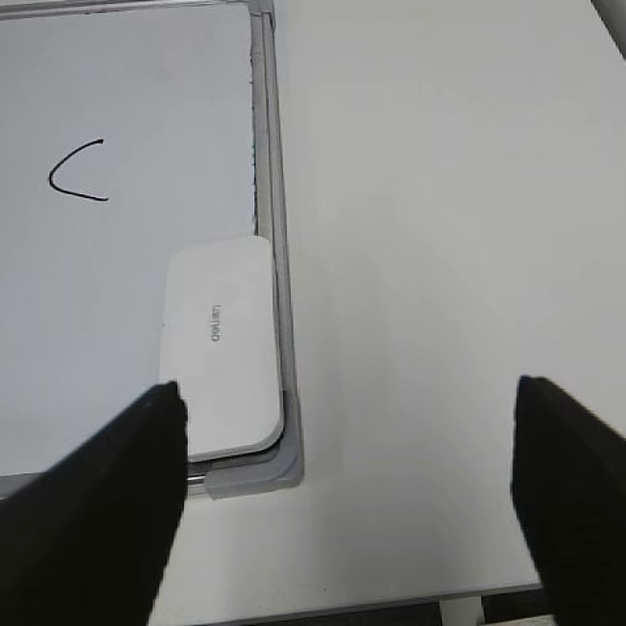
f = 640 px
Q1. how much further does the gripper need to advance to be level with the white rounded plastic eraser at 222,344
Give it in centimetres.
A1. 19.3cm

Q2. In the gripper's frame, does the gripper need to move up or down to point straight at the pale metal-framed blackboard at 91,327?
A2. down

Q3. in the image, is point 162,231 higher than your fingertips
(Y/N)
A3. Y

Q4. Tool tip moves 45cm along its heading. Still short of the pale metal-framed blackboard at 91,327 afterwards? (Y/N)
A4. N

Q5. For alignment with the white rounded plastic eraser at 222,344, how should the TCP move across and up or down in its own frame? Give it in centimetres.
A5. 6.2cm left and 9.1cm down

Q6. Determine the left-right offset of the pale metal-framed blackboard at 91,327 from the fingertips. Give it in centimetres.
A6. 14.7cm left

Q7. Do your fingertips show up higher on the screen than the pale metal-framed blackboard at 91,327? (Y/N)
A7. N

